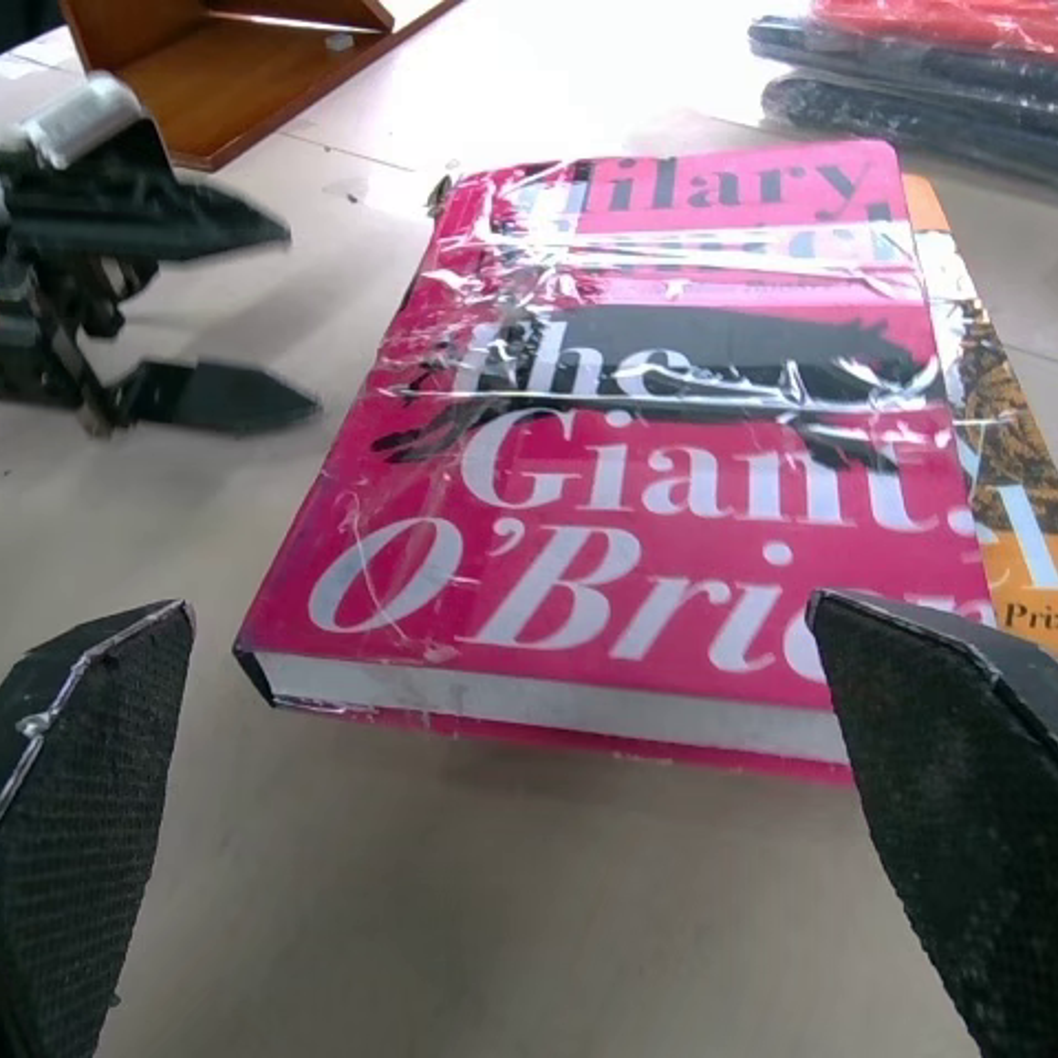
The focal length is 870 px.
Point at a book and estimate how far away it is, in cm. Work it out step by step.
Location: (651, 417)
Opposite edges: (355, 402), (962, 472)
Size in the image = √((962 - 355)² + (472 - 402)²) = 611 px
Physical size ≈ 14.3 cm
Depth = focal length · physical size / size in the image = 870 · 14.3 / 611 = 20.4 cm
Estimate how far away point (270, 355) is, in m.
0.334
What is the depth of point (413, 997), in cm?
17.6
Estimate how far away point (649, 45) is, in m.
0.524
